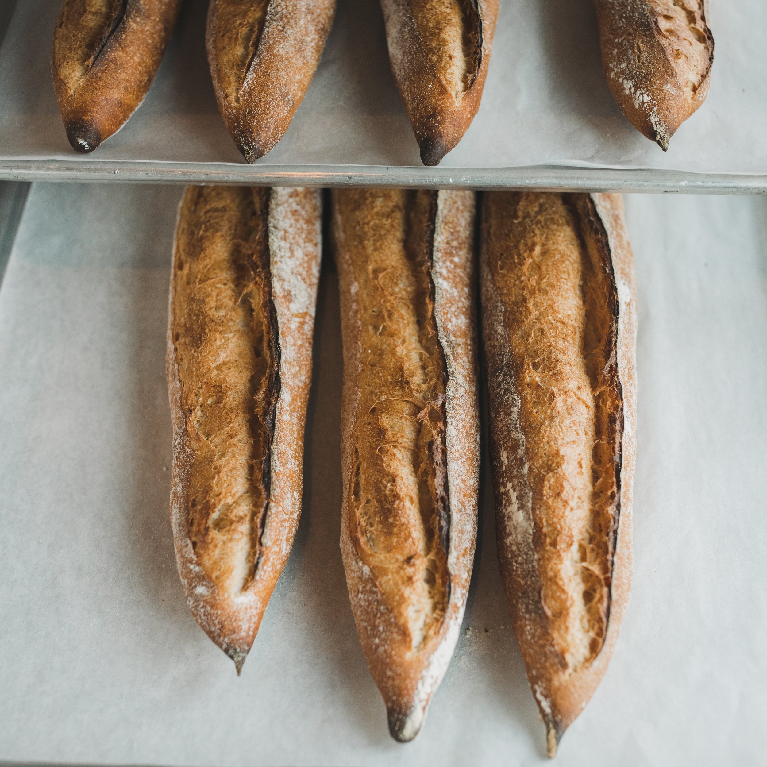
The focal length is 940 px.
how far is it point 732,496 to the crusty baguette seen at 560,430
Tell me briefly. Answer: approx 11.9 cm
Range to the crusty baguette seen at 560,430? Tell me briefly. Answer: Close to 46.4 cm.
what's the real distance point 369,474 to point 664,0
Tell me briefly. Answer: About 28.3 cm apart.
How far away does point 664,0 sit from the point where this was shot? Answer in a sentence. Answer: Point 664,0 sits about 47.8 cm away.
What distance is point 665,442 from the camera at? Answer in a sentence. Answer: I'd estimate 52.4 cm.
